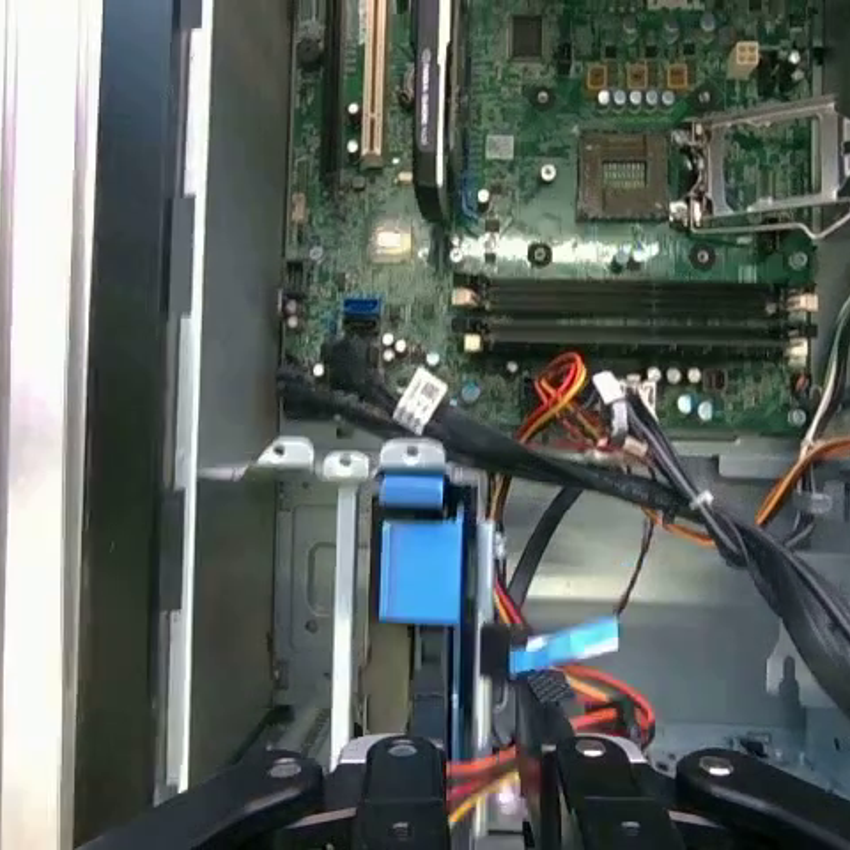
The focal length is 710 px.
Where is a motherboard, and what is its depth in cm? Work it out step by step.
Location: (500, 160)
Opposite edges: (290, 205), (768, 218)
Size in pixels = sqrt((768 - 290)^2 + (218 - 205)^2) = 478 px
Physical size ≈ 22.1 cm
Depth = focal length * physical size / size in pixels = 710 * 22.1 / 478 = 32.8 cm
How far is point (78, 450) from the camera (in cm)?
36.3
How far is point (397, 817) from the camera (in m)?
0.088
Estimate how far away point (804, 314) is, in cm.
31.2
